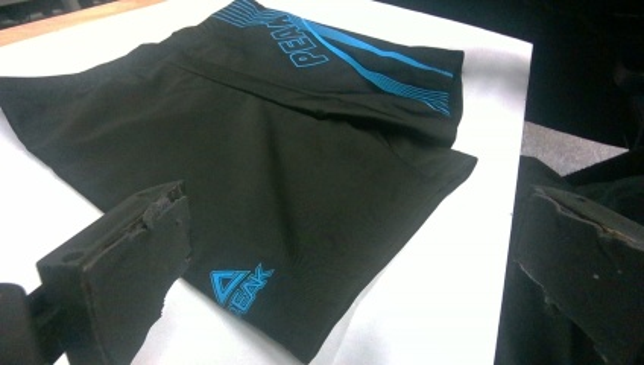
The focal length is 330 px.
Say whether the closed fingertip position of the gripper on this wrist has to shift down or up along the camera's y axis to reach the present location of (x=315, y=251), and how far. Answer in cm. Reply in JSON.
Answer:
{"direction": "down", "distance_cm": 3.3}

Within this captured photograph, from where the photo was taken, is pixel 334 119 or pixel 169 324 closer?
pixel 169 324

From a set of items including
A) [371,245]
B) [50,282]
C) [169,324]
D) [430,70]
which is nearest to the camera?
[50,282]

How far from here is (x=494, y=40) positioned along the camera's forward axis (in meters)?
0.498

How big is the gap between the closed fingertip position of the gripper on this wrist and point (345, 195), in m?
0.118

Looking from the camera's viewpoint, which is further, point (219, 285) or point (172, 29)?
point (172, 29)

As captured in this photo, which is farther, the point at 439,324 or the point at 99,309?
the point at 439,324

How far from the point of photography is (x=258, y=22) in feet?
1.385

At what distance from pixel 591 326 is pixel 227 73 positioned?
0.327 m

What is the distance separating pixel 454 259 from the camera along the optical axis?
0.691 ft

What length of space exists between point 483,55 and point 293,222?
15.48 inches

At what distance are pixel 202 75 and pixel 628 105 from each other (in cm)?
97.6

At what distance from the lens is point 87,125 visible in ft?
0.826

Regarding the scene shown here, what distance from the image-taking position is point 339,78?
34.0 cm

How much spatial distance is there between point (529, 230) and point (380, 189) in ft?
0.520

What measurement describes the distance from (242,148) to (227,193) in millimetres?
46

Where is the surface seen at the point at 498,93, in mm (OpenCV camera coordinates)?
(203, -103, 377)

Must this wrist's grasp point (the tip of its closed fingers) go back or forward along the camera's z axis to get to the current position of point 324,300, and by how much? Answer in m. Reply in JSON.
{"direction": "forward", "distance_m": 0.061}

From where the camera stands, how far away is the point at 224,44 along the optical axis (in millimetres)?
367

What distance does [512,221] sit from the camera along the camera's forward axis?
241mm

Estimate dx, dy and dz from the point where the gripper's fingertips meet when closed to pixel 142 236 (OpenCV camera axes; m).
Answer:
(-0.046, 0.003, -0.047)

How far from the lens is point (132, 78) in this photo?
0.303 metres

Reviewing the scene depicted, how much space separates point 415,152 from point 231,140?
149mm

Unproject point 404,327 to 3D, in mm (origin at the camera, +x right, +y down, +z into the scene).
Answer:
(44, 78, 176)

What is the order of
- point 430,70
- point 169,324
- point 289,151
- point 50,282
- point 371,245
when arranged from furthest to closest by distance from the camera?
point 430,70 > point 289,151 > point 371,245 > point 169,324 > point 50,282

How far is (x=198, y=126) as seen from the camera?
10.39 inches

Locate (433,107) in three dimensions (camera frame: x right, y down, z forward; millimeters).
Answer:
(105, -71, 310)
